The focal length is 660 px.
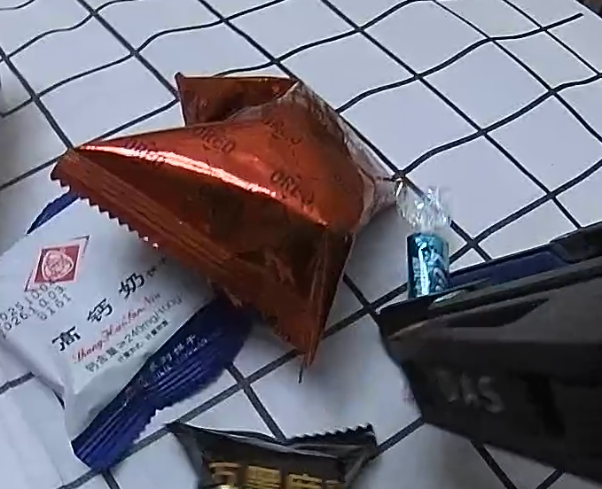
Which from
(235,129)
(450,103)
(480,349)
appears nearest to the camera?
(480,349)

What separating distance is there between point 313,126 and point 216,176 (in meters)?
0.03

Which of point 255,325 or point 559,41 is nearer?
point 255,325

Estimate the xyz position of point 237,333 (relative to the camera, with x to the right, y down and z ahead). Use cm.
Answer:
(-1.9, 2.6, 19.4)

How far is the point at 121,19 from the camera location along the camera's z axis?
0.944ft

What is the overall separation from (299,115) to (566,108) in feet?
0.52

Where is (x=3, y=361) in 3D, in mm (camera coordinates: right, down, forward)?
(-91, 34, 187)

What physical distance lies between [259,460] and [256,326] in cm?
6.2

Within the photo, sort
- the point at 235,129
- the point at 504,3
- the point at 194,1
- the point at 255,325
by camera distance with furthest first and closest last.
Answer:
the point at 504,3 > the point at 194,1 > the point at 255,325 > the point at 235,129

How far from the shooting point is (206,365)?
188 millimetres

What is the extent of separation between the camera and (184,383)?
0.18m

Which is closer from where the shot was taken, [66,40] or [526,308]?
[526,308]

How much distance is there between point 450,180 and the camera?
244 mm

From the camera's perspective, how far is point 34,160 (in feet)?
0.77

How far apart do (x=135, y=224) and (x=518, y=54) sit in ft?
0.71

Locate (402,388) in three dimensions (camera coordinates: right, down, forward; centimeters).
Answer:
(3.1, 4.2, 19.4)

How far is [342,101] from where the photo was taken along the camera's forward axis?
26.4cm

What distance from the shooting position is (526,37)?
0.31 m

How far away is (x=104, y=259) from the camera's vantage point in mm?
191

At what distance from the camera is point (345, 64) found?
0.28 meters

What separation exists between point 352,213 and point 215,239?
0.114 feet

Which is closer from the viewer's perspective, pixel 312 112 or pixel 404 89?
pixel 312 112

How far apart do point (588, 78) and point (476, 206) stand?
0.388ft
